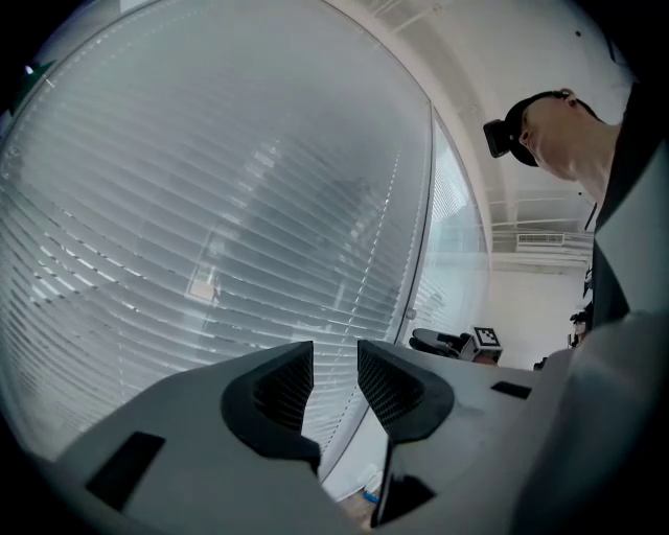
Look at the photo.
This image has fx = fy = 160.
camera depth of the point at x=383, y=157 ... 34.0cm
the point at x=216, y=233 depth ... 17.5cm
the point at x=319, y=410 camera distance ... 28.1cm
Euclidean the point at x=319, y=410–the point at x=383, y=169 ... 58.5cm
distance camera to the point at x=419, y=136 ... 45.6cm
